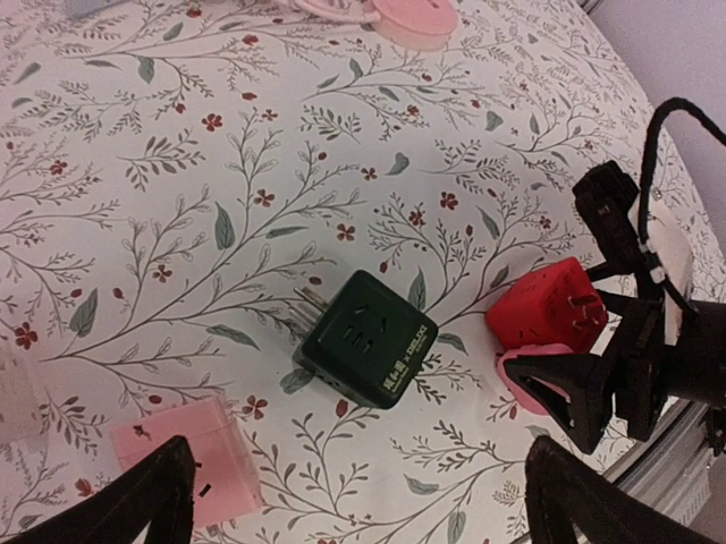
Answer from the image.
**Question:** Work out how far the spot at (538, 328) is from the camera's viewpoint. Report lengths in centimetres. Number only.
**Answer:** 23.2

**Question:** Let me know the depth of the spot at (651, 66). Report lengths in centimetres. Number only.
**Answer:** 53.7

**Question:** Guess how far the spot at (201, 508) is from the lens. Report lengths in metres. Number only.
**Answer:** 0.143

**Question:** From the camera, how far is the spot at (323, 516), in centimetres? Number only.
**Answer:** 20.8

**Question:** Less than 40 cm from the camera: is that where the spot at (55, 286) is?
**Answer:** Yes

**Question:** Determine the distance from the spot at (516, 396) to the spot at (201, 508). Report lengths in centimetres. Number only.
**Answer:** 22.3

